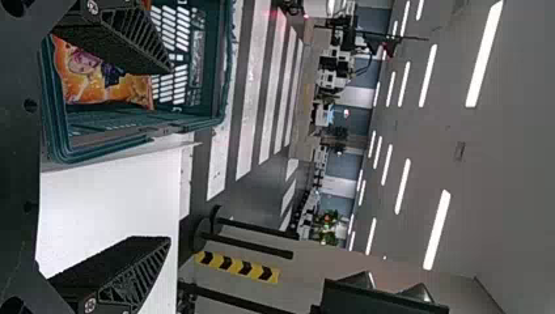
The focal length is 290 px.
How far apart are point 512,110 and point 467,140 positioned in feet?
2.779

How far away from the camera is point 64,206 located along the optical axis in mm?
394

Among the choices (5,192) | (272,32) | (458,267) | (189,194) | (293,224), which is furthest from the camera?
(293,224)

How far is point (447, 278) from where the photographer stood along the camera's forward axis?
109.20 inches

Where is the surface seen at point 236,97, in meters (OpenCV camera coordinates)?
(-0.427, -0.603, 2.939)

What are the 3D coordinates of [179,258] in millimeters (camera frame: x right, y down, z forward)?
(-810, 854, 2346)

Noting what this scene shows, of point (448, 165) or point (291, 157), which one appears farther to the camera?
point (291, 157)

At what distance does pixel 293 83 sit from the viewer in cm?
586.0

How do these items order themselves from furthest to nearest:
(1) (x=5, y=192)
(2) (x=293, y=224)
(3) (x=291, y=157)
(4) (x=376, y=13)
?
1. (4) (x=376, y=13)
2. (2) (x=293, y=224)
3. (3) (x=291, y=157)
4. (1) (x=5, y=192)

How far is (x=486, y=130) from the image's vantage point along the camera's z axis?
315.1 cm

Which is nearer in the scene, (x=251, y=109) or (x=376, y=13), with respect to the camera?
(x=251, y=109)

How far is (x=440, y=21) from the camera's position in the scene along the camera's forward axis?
5.587m

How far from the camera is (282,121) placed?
17.483 feet

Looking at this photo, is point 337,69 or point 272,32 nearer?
point 272,32

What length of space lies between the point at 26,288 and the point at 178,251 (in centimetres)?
241.8

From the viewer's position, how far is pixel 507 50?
9.906 ft

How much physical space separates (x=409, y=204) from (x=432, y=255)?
5.556 feet

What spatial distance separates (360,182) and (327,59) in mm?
4937

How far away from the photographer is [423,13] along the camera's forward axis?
23.217 feet

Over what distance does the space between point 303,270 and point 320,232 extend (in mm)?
7782

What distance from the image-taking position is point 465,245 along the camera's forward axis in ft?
10.294

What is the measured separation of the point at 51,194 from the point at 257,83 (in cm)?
329.0

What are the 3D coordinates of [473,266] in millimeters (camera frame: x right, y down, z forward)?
(2025, 1148, 2910)
